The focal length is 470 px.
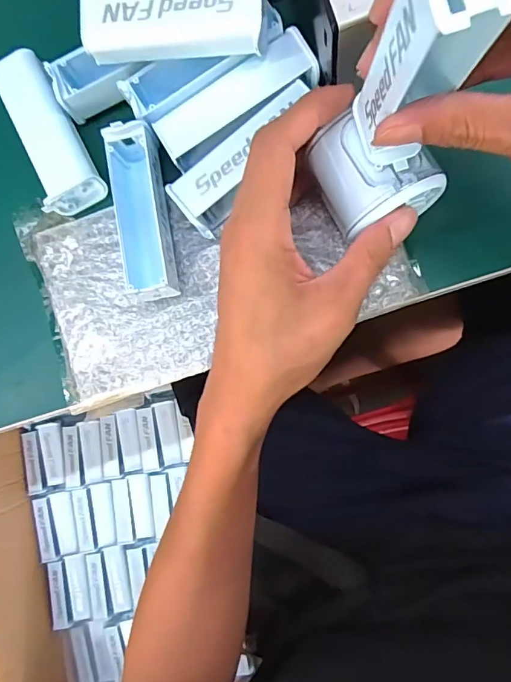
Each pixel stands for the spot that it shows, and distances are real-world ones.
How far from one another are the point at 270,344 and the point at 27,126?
0.215 metres

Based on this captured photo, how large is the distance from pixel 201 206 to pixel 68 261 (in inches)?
4.04

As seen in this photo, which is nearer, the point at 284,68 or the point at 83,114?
the point at 284,68

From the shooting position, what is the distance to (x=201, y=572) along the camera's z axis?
0.924ft

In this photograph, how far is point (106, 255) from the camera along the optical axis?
0.305 metres

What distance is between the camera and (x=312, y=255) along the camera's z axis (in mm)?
283

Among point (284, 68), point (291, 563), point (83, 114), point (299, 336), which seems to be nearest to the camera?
point (299, 336)

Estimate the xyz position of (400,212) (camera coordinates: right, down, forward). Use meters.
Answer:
(0.072, -0.064, 0.233)

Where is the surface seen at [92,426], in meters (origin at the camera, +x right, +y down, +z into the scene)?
(-0.267, 0.139, 0.764)

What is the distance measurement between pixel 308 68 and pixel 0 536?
2.443ft

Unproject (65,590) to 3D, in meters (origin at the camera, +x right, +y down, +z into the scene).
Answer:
(-0.308, 0.404, 0.756)

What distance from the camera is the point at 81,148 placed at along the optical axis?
1.002 ft

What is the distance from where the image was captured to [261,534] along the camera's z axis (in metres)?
0.432

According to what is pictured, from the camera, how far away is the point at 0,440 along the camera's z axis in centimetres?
73.0

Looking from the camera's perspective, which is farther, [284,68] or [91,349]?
[91,349]

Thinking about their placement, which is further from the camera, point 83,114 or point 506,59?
point 83,114

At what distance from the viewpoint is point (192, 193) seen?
273 mm

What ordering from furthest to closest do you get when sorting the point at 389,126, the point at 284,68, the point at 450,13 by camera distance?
the point at 284,68
the point at 389,126
the point at 450,13

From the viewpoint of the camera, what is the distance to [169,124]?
281mm

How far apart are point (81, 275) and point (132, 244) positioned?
0.132ft

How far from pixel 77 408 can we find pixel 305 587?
0.250 m

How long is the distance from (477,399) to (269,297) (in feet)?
1.230

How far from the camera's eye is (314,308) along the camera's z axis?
225 millimetres
